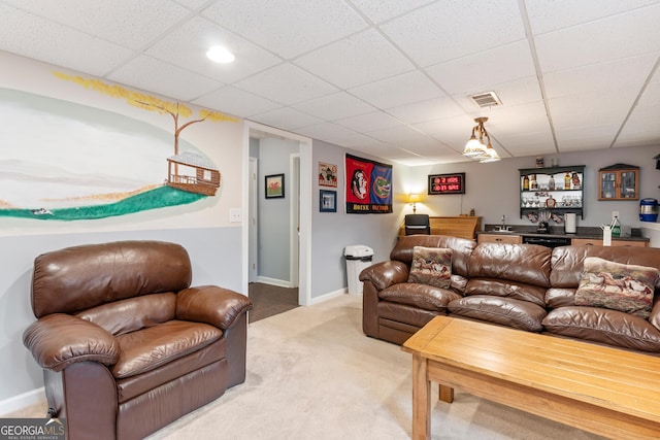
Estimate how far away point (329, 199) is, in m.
4.695
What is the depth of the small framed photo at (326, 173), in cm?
468.8
